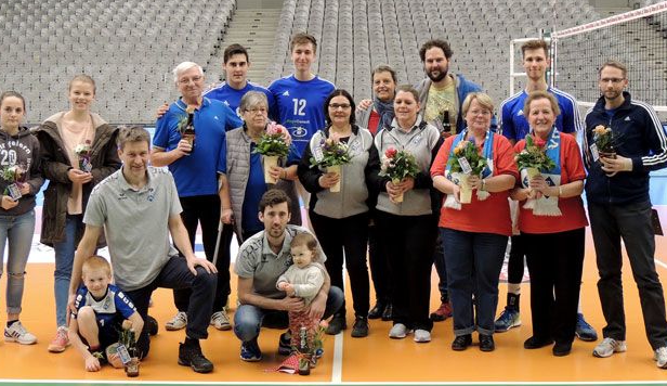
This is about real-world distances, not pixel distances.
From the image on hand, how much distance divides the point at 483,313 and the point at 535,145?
113 centimetres

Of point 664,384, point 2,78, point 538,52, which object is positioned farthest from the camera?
point 2,78

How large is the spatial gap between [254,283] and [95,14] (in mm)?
20331

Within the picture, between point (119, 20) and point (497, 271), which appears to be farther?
point (119, 20)

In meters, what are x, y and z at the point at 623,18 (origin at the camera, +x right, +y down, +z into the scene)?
(4.14, -2.48, 11.84)

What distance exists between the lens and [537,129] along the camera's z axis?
16.8 ft

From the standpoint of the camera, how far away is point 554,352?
5.18 m

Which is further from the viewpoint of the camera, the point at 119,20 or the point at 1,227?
the point at 119,20

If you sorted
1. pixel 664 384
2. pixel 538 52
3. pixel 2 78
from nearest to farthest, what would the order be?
pixel 664 384, pixel 538 52, pixel 2 78

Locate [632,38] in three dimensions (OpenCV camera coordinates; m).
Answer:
(7.97, -4.11, 22.05)

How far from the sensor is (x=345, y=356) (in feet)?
17.1

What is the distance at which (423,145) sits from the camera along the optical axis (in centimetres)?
553

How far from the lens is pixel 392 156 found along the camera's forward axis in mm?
5285

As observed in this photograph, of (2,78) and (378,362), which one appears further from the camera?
(2,78)

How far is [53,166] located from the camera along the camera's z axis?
17.6 feet

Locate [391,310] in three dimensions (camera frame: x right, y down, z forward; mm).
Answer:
(426, 864, 6093)

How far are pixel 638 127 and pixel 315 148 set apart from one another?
2.02 metres

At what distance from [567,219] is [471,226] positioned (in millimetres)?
592

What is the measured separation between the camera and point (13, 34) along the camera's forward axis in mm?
23053

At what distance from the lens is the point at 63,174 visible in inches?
210

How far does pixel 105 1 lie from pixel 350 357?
21.5m

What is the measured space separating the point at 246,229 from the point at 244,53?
4.37 feet

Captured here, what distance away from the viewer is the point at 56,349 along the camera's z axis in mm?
5272
